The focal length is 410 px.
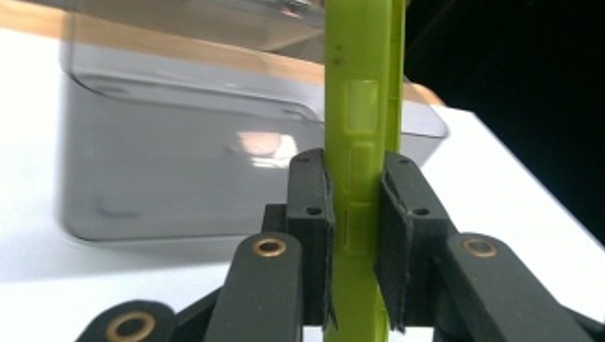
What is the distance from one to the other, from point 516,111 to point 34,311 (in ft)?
4.746

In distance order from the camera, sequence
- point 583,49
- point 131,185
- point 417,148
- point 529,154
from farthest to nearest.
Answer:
point 529,154
point 583,49
point 417,148
point 131,185

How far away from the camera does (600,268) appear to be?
423 mm

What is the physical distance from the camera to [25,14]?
1.249ft

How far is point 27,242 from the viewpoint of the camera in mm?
206

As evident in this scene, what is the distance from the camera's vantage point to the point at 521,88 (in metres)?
1.317

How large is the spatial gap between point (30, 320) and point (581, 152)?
1348mm

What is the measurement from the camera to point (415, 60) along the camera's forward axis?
57.76 inches

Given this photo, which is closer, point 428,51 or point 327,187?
point 327,187

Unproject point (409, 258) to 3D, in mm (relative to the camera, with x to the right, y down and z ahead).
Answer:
(20, 16, 76)

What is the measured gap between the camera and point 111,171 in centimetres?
19.8

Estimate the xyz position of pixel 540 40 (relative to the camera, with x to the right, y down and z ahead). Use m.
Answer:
(0.757, -0.416, 1.259)

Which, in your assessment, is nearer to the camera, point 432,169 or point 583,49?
point 432,169

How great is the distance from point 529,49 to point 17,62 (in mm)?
1412

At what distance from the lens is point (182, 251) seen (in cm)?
23.9

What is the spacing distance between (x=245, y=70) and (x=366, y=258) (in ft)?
1.044

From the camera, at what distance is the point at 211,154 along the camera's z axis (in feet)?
0.662

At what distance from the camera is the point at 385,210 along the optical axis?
0.289 ft

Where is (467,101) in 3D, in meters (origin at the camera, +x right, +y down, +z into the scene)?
(0.624, -0.261, 1.511)

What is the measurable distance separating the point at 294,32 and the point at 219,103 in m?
0.093

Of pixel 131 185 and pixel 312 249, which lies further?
pixel 131 185

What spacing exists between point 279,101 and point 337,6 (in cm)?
32.3

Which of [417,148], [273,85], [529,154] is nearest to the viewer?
[417,148]
